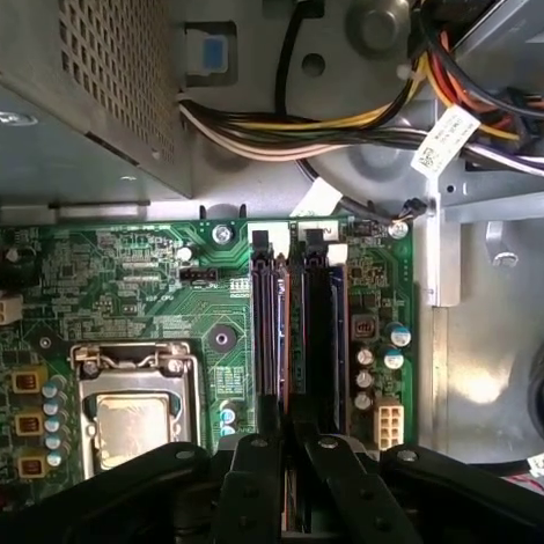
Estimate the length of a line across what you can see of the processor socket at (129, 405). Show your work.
Real size ≈ 5.0 cm
Endpoints: (78, 411), (198, 398)
Size in pixels = sqrt((198 - 78)^2 + (411 - 398)^2) = 121 px
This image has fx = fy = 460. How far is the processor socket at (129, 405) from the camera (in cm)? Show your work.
Depth = focal length * real size / size in pixels = 460 * 5.0 / 121 = 19.0 cm
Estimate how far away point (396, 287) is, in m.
0.191
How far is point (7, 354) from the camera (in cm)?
19.3
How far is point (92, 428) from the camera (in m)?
0.191
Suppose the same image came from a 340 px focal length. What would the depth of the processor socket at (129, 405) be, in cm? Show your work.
Depth = focal length * real size / size in pixels = 340 * 5.0 / 121 = 14.0 cm
